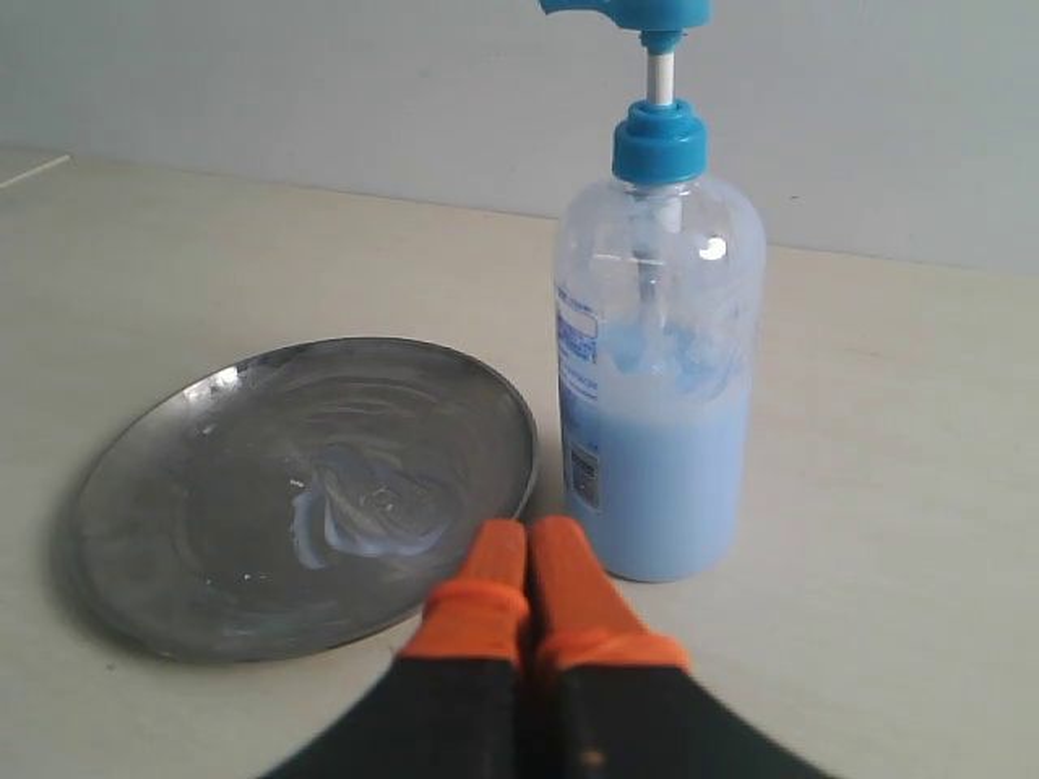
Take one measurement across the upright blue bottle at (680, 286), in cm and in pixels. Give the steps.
True size: about 8.4 cm
Endpoints: (555, 293), (763, 283)
Apparent size = sqrt((763 - 555)^2 + (293 - 283)^2) = 208 px
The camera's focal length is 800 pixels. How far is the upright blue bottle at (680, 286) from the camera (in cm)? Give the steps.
Depth = focal length * true size / apparent size = 800 * 8.4 / 208 = 32.3 cm
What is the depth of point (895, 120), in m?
0.579
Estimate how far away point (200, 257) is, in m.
0.744
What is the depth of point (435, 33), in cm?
69.9
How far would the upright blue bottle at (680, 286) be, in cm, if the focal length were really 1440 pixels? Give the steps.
Depth = focal length * true size / apparent size = 1440 * 8.4 / 208 = 58.2 cm
